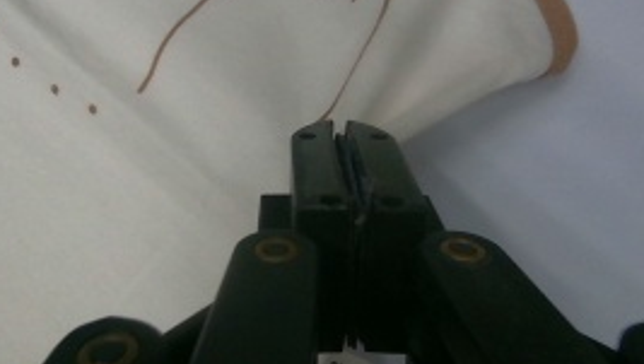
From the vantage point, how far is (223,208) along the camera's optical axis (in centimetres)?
12.5

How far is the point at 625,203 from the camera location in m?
0.132

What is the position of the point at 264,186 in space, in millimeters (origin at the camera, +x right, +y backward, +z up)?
(-13, -117, -1)

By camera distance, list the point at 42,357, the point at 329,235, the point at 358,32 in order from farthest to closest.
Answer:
the point at 358,32, the point at 42,357, the point at 329,235

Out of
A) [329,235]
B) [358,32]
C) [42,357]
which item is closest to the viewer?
[329,235]

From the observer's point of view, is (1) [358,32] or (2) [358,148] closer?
(2) [358,148]

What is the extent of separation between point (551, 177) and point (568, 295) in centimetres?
2.8

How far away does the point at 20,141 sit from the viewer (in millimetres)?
126

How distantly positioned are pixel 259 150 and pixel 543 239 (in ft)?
0.234

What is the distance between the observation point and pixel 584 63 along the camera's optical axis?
139mm

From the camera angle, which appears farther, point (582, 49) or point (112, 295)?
point (582, 49)

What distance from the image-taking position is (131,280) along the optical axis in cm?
12.0

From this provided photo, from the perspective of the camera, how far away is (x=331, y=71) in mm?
135

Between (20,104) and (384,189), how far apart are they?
0.330 feet

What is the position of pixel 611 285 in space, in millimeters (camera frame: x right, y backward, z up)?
(67, -128, -24)

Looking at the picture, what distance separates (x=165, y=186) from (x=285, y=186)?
1.35 inches

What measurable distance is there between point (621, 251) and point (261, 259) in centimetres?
9.8

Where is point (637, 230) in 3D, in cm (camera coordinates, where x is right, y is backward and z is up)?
(7.5, -13.1, -1.1)

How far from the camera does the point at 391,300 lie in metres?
0.082

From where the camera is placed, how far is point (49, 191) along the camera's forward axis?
0.124m

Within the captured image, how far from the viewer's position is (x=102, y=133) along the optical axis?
128 mm

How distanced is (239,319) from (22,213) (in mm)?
88

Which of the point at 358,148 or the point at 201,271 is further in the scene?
the point at 201,271
